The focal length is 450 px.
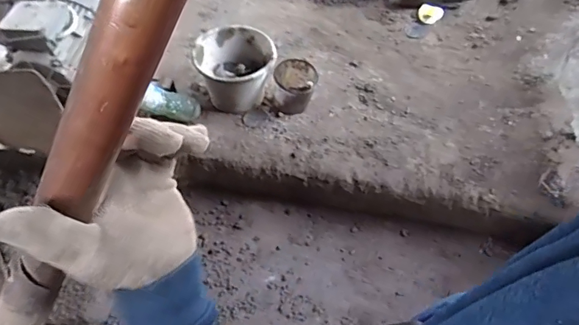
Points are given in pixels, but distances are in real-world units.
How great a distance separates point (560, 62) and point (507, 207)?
1.884ft

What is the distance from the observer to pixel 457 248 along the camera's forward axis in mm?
1389

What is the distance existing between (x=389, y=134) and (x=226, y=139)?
511mm

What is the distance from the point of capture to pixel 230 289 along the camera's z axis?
4.362 ft

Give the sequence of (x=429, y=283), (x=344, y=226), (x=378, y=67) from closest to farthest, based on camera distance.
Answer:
(x=429, y=283), (x=344, y=226), (x=378, y=67)

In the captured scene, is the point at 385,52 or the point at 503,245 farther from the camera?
the point at 385,52

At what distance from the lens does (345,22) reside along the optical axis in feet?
5.628

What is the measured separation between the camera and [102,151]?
253 millimetres

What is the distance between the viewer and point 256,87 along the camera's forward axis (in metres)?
1.403

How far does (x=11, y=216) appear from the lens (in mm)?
251

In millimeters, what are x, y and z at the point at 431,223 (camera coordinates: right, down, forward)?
(450, 193, 1418)

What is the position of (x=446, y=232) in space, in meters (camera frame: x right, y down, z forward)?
(0.498, 0.224, 1.417)

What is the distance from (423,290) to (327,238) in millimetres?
324

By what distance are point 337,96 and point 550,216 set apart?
2.419 ft

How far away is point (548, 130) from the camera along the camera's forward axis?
51.82 inches

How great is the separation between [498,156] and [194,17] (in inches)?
47.46

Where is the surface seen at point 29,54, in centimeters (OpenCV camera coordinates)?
(-63.3, -26.3, 108.6)

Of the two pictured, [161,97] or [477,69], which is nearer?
[161,97]

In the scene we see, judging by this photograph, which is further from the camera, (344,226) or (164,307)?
(344,226)

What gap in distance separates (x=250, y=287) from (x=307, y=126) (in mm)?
529

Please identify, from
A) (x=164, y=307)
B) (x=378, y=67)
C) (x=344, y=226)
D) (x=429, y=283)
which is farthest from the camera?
(x=378, y=67)

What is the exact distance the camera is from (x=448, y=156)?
1.341 m

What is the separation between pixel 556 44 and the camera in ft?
5.078
